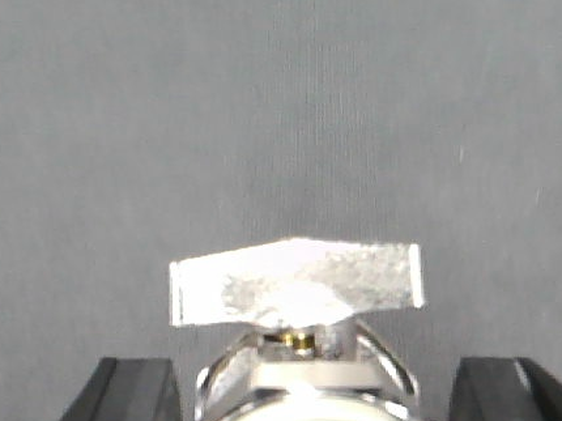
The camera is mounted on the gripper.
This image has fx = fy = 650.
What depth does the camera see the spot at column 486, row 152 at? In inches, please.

Approx. 14.2 inches

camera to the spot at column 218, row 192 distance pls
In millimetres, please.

Approx. 351 millimetres

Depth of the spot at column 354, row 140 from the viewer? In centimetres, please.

Approx. 36.6 centimetres

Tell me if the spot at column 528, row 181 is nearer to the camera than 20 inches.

Yes

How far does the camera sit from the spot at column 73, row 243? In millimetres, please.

Approx. 339 millimetres

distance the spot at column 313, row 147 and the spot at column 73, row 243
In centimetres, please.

Approx. 13.8 centimetres

